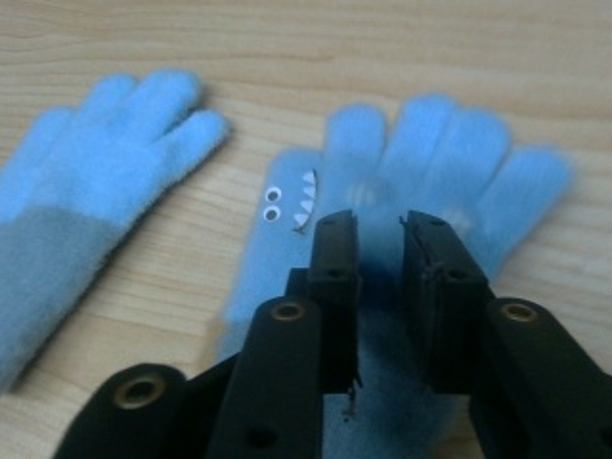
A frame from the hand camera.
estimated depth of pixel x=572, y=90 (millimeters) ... 132
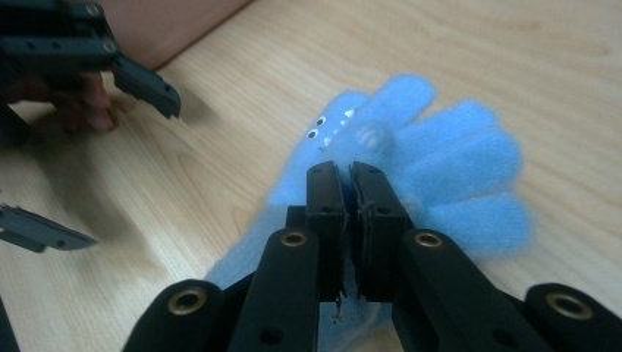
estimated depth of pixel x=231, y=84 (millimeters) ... 232
